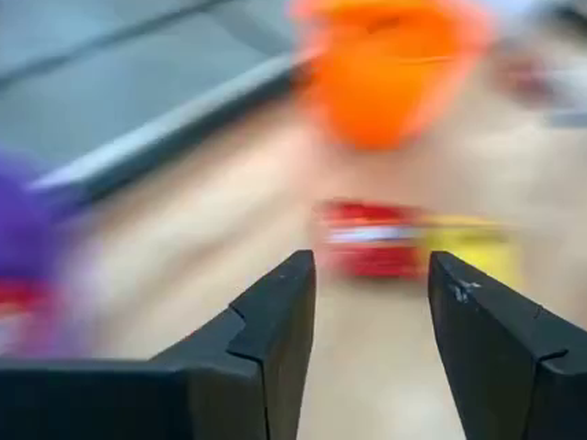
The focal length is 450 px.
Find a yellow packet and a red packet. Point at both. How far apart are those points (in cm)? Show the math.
Yellow packet: at (475, 239), depth ≈ 36.6 cm
Red packet: at (370, 236), depth ≈ 34.9 cm
Offset across the image ≈ 8.7 cm
Depth offset = 36.6 − 34.9 = 1.7 cm
Distance = √(offset across the image² + depth offset²) = √(8.7² + 1.7²) = 8.9 cm
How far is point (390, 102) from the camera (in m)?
0.373
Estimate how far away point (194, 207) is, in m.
0.349
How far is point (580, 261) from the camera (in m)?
0.384
